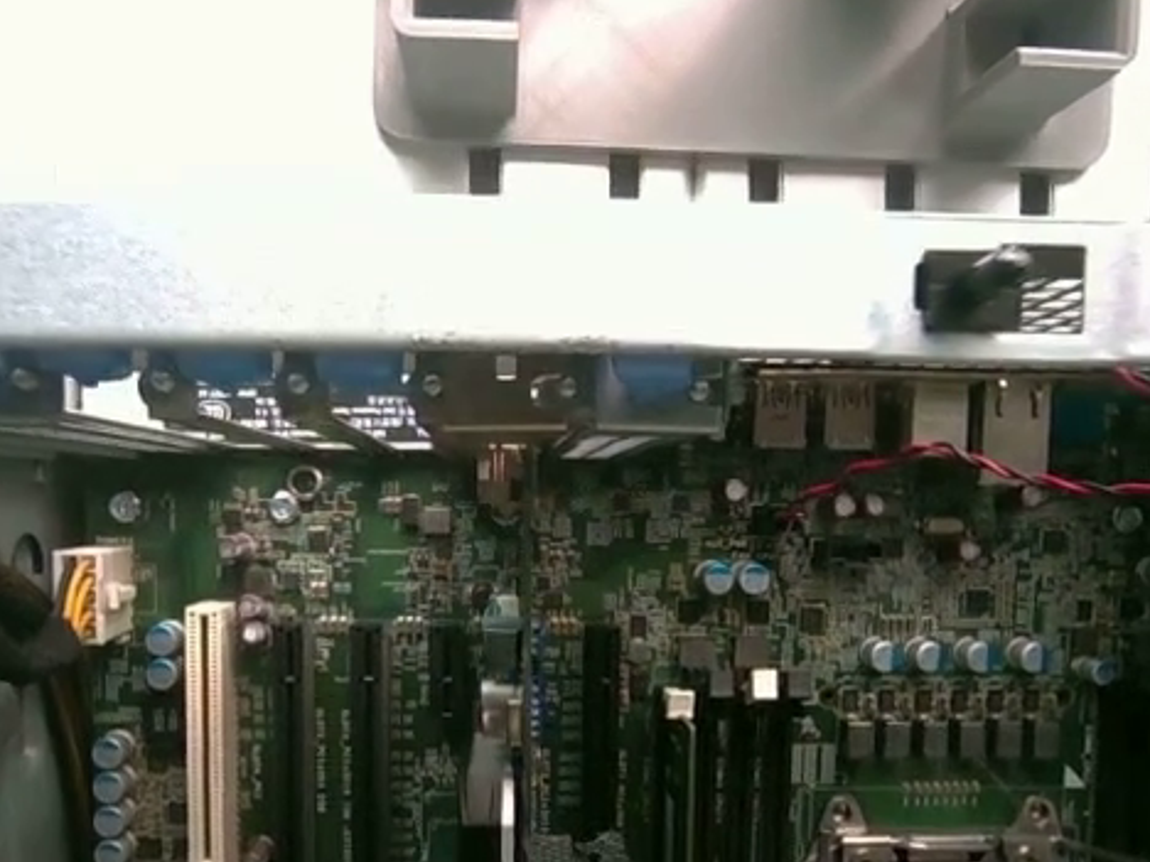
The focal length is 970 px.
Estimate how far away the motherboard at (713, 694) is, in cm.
26.4
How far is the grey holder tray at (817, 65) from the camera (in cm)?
24.7
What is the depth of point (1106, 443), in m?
0.26
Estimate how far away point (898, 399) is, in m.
0.24
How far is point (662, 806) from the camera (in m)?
0.26
